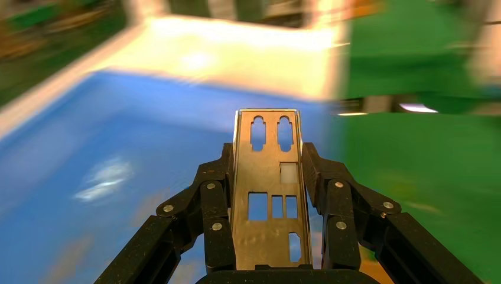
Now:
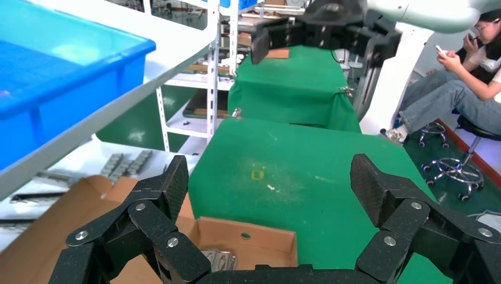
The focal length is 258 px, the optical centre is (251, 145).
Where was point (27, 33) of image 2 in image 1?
[178, 106]
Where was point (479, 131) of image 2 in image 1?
out of view
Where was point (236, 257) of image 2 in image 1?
out of view
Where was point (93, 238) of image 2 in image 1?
on the gripper
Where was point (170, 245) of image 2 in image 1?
on the gripper
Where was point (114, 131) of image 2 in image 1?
hidden
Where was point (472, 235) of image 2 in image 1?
on the gripper
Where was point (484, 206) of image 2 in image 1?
out of view
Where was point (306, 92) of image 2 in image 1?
[405, 58]
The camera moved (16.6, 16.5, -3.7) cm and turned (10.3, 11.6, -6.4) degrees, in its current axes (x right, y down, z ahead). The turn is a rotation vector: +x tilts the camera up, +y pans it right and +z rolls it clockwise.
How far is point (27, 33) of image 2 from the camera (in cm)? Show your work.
Match in image 1: (178, 106)
Lens distortion: small
Without the rotation = (178, 106) rotated by (-10.3, -11.6, 6.4) degrees = (121, 140)
Shift in y = 140 − 33 = 107 px
Pixels from centre = 140 − 145 = -5 px
Depth = (focal length × move down − pixels from centre × move ahead) ÷ shift = (258 × 16.5 − (-5) × (-3.7)) ÷ 107 = (4257 − 18.5) ÷ 107 = 4238.5 ÷ 107 = 39.6 cm
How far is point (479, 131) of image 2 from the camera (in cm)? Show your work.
Match in image 1: out of view, so can't triangulate
Depth by eye ≈ 164.6 cm
